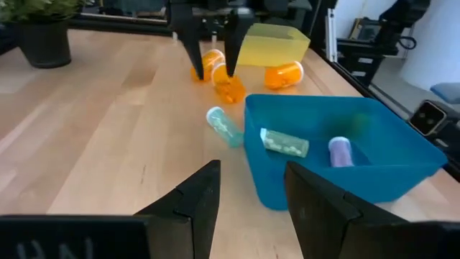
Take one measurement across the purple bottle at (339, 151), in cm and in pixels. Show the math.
Real size ≈ 2.5 cm
Opposite edges: (330, 153), (351, 150)
Size in pixels = √((351 − 330)² + (153 − 150)²) = 21 px
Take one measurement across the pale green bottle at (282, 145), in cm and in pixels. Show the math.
Real size ≈ 2.6 cm
Opposite edges: (281, 153), (286, 133)
Size in pixels = √((286 − 281)² + (153 − 133)²) = 21 px
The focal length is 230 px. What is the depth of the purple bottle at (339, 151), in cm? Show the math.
Depth = focal length × real size / size in pixels = 230 × 2.5 / 21 = 27.4 cm
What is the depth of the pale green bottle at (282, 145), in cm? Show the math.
Depth = focal length × real size / size in pixels = 230 × 2.6 / 21 = 28.5 cm
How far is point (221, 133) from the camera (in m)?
0.32
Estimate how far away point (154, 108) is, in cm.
35.6
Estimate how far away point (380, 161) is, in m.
0.29
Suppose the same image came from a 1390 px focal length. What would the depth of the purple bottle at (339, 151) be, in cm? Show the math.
Depth = focal length × real size / size in pixels = 1390 × 2.5 / 21 = 165.5 cm
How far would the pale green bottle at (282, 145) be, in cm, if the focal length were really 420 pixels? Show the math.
Depth = focal length × real size / size in pixels = 420 × 2.6 / 21 = 52.0 cm
